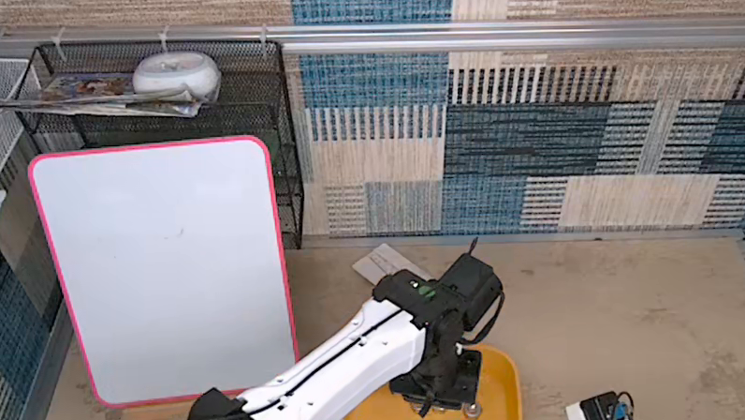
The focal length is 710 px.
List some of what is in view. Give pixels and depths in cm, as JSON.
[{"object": "magazine on shelf", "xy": [90, 92], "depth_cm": 93.4}]
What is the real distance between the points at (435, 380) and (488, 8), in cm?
52.0
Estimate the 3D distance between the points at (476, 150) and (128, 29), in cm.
53.4
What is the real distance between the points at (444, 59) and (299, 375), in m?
0.606
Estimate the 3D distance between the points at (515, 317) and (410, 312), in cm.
50.5
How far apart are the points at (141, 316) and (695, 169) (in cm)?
89.9
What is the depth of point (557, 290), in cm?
116.0
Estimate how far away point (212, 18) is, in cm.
94.4
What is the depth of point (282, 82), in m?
0.979
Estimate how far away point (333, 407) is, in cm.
57.3
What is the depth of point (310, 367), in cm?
58.7
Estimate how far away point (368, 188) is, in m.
1.185
